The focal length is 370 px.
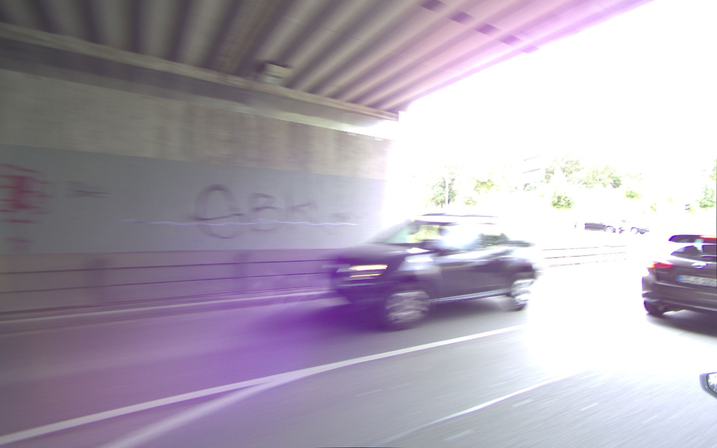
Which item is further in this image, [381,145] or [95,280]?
[381,145]

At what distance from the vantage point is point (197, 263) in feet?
20.6

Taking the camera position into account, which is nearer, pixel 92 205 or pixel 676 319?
pixel 676 319

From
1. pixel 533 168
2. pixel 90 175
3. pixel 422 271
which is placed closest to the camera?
pixel 422 271

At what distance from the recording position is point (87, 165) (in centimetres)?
738

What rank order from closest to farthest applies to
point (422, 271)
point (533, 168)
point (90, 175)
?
point (422, 271), point (90, 175), point (533, 168)

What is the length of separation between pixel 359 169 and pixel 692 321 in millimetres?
7874

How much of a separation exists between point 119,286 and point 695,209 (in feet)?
219

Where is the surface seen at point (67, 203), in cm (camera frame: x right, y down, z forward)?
(-577, -44, 723)

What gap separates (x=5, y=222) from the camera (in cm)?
676

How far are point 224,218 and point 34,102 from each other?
4.04 meters

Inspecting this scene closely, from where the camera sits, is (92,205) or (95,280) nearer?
(95,280)

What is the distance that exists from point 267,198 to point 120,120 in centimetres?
345

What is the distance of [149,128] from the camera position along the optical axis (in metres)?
7.90

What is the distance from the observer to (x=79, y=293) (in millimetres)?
5393

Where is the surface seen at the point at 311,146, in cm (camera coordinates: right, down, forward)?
(-135, -209, 992)

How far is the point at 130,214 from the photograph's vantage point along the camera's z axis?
25.5 ft

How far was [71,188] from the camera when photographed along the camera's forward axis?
285 inches

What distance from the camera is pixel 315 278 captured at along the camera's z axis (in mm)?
7437

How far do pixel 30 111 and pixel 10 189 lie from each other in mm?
1447

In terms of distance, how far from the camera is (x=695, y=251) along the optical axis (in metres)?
5.57

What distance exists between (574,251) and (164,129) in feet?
42.1

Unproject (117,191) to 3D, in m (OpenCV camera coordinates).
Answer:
(-5.07, -0.70, 7.65)
